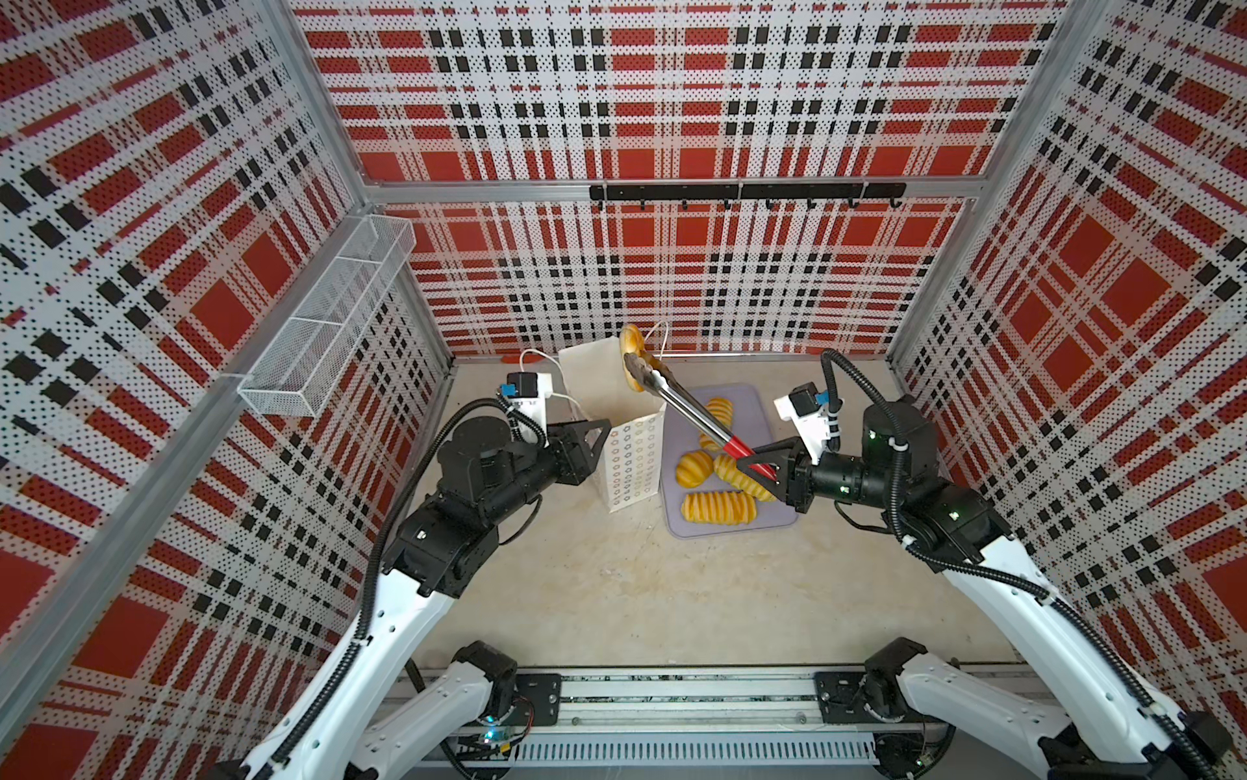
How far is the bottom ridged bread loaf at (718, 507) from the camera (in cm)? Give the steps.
True size ≈ 14.9 cm
Endpoints: (680, 507), (757, 507)
Size in pixels = 757 - 680 = 77 px
Focal length ≈ 480 px
Distance = focal length × true size / size in pixels = 480 × 14.9 / 77 = 92.9 cm
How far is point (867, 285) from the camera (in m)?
1.118
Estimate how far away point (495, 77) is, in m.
0.780
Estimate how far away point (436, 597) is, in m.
0.441
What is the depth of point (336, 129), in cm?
81.6
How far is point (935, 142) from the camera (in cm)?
86.4
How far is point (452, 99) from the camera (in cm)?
80.4
